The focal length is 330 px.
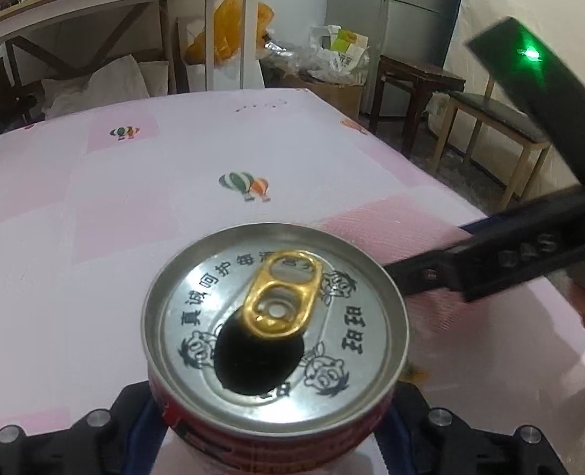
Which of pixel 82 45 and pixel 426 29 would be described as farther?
pixel 426 29

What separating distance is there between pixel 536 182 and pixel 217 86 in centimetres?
158.4

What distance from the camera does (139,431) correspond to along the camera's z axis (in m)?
0.066

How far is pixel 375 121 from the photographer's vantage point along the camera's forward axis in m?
1.575

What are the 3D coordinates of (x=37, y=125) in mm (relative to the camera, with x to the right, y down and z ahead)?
(-435, -211, 424)

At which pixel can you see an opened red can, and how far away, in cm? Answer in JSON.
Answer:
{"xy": [274, 338], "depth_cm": 6.7}

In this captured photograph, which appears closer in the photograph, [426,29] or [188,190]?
[188,190]

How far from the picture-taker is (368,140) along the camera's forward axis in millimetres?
385

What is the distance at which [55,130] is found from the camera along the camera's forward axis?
0.394 m

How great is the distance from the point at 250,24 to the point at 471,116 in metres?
1.291

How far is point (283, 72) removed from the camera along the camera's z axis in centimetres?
151.5

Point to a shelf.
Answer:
[65,1]

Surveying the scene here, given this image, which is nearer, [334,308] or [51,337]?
[334,308]

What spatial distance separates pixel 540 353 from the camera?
16.7 cm

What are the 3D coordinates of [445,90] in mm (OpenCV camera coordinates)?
(676, -663, 1248)

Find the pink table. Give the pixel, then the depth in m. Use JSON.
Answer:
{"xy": [65, 210], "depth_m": 0.239}

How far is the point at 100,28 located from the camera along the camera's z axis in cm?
117.8

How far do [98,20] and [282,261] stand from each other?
1.790 metres

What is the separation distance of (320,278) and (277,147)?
28.3cm

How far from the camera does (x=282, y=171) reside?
30.3 cm
